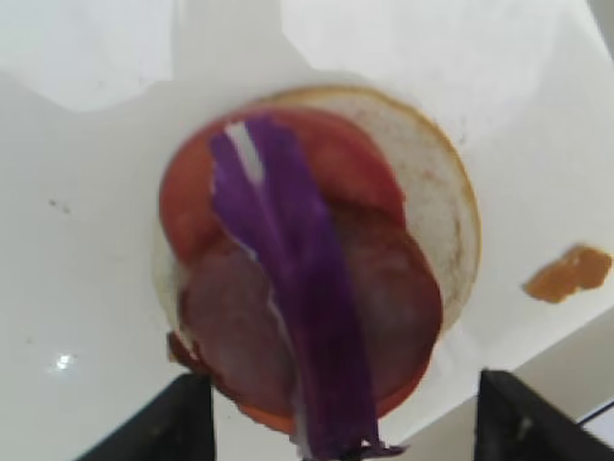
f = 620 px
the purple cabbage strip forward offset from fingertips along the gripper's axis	2cm.
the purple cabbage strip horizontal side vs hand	Left.
